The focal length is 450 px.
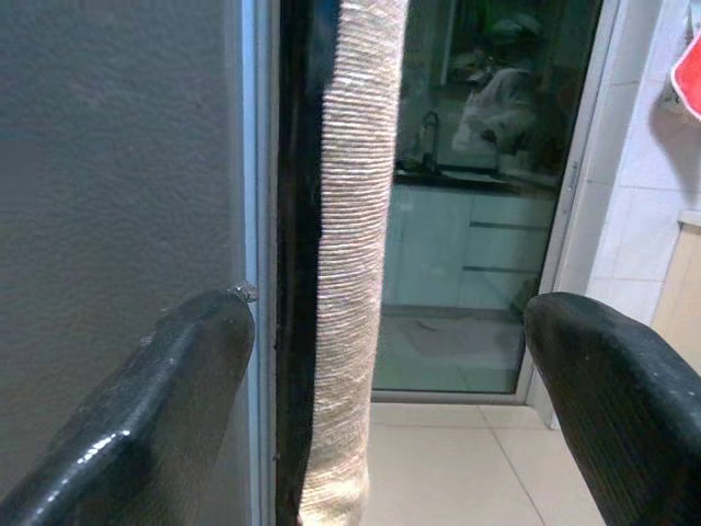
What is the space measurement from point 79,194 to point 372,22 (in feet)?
0.286

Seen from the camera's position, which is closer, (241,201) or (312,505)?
(241,201)

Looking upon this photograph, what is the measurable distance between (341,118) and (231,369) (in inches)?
2.69

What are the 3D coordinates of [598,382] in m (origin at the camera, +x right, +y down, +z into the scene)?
(0.040, 0.019, 0.072)

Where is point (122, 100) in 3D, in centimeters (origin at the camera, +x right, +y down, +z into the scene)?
(-5.6, -4.0, 10.9)

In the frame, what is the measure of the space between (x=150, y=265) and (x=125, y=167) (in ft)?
0.089

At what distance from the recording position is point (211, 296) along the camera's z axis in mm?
94

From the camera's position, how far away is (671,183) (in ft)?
3.709

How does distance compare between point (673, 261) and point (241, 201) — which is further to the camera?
point (673, 261)

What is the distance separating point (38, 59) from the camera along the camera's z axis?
104 millimetres

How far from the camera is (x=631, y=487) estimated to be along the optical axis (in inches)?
2.57

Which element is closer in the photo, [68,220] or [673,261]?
[68,220]

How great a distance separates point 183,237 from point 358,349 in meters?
0.063

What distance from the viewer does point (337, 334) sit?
138 mm

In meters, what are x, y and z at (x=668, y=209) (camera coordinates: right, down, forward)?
(0.817, -0.139, 1.149)

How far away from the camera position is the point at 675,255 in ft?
3.841

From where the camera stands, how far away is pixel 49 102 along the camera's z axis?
0.108m

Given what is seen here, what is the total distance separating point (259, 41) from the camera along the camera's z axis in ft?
0.356

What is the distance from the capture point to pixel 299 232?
0.126 meters

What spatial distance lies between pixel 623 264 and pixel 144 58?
4.346 feet

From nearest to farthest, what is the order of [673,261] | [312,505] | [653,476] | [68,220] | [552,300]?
1. [653,476]
2. [552,300]
3. [68,220]
4. [312,505]
5. [673,261]

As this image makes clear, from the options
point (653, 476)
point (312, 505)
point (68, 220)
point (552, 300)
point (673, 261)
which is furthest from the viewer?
point (673, 261)
